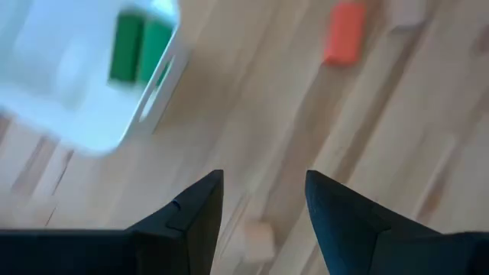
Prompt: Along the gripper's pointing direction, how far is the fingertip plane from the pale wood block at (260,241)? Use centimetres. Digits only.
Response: 12.5

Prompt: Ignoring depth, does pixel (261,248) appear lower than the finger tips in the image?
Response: yes

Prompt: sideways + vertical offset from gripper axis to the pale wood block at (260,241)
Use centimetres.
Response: 0.5 to the right, 14.5 down

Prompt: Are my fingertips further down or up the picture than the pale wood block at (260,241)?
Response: up

